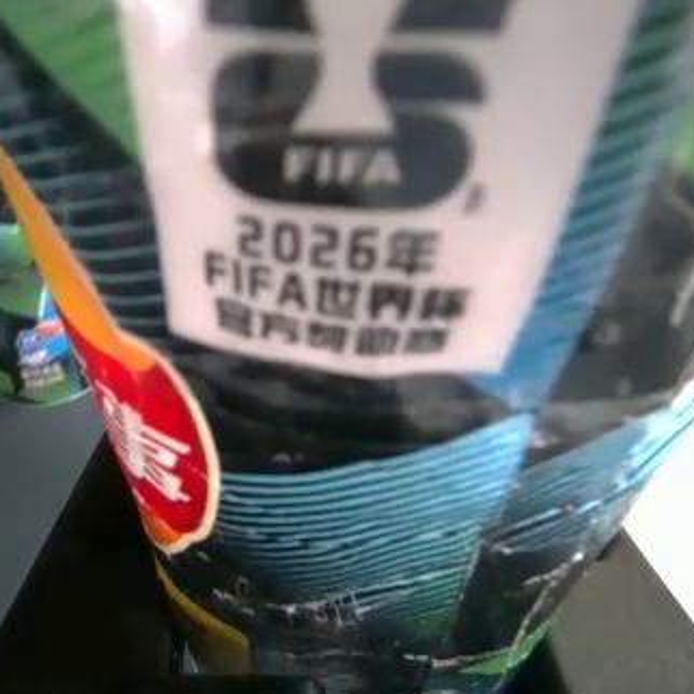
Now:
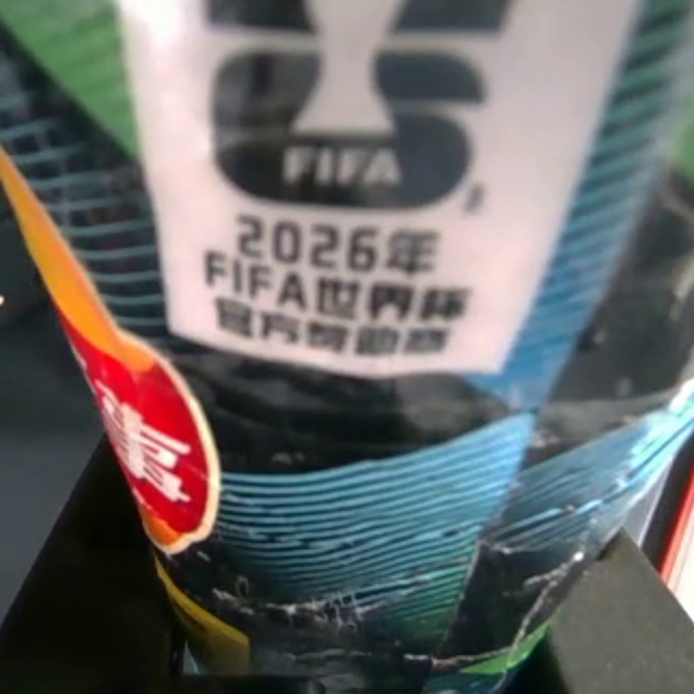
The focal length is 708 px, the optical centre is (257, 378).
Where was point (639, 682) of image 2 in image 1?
on the gripper
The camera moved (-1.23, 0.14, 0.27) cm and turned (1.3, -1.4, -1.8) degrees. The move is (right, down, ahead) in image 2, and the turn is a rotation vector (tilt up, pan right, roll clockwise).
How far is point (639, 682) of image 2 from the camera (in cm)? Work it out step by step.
Match in image 1: it moves with the camera, so can't triangulate
Depth by eye: about 7.1 cm
